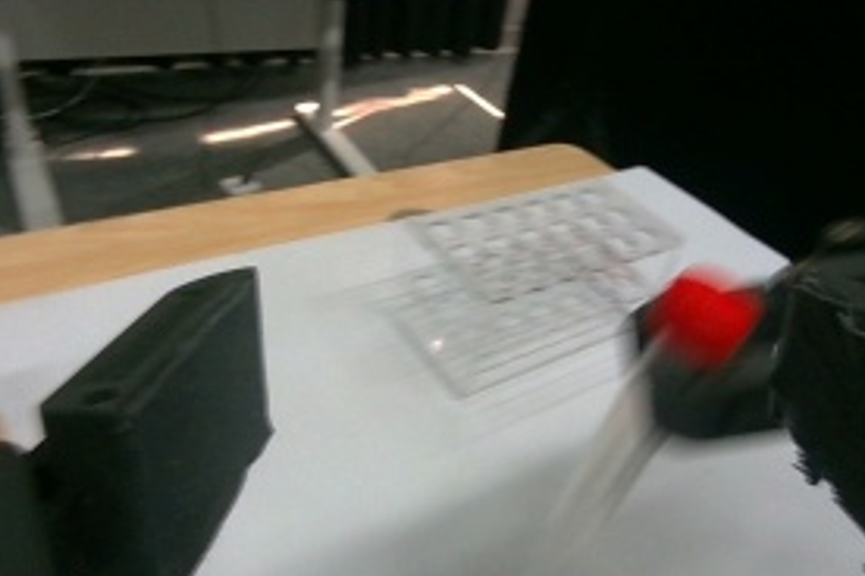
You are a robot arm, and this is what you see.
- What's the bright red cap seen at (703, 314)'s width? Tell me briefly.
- Something like 2.0 cm.
